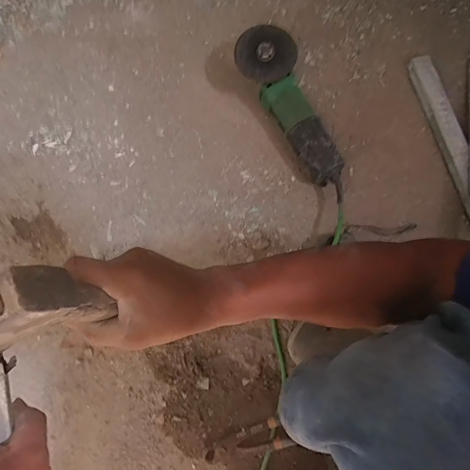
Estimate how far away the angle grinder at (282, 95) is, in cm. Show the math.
Edges: (246, 30), (340, 174)
Physical span ≈ 28.3 cm
Apparent span = sqrt((340 - 246)^2 + (174 - 30)^2) = 172 px
Focal length ≈ 360 px
Depth = focal length * physical span / apparent span = 360 * 28.3 / 172 = 59.2 cm
